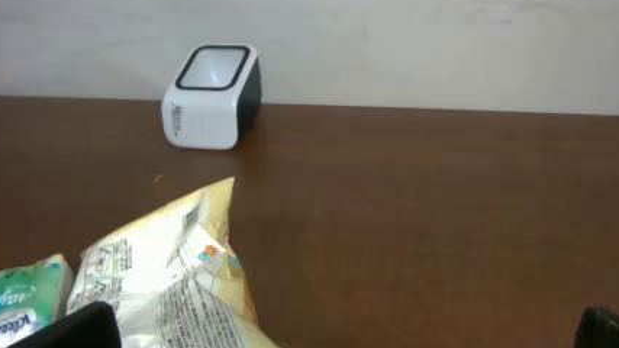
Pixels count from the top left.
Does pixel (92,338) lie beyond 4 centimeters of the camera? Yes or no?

yes

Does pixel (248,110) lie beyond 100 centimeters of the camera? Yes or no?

no

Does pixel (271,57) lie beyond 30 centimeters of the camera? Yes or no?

yes

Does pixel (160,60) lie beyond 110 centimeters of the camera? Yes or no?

no

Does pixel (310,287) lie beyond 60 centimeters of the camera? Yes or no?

no

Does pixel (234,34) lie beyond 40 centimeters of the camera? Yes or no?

yes

